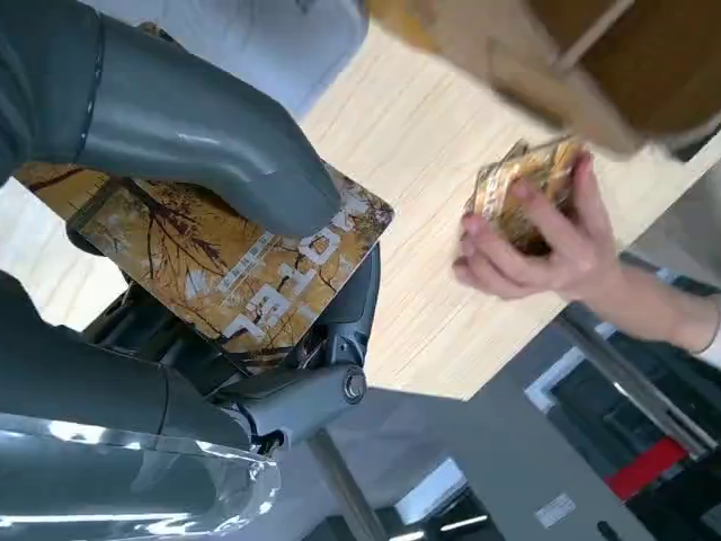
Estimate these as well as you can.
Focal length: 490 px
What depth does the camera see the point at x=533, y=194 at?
roughly 33.1 cm

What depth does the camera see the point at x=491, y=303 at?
roughly 45.7 cm

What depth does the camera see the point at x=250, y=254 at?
roughly 11.8 cm

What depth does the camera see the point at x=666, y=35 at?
roughly 12.6 cm

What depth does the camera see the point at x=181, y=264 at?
roughly 11.4 cm

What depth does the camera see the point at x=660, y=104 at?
roughly 12.1 cm

